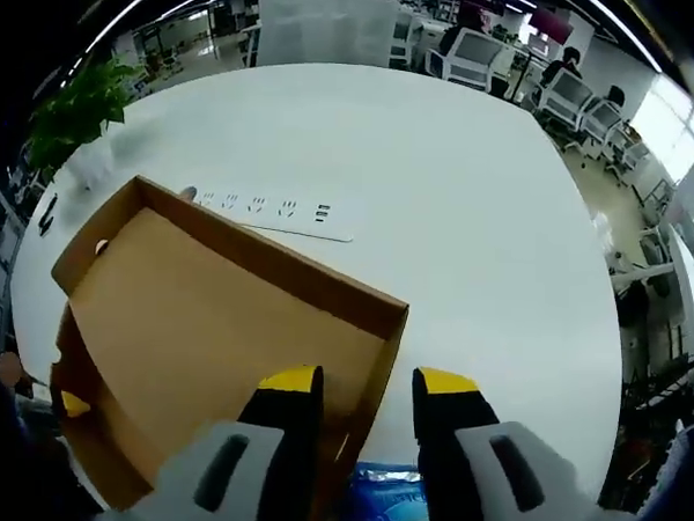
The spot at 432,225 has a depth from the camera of 26.8 cm.
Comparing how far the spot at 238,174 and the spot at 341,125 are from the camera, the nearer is the spot at 238,174.
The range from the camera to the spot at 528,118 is 46.2 cm.
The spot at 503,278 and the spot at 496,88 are 308.7 cm apart.
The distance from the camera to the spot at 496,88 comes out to 192.7 cm.
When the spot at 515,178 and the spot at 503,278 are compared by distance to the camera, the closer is the spot at 503,278.
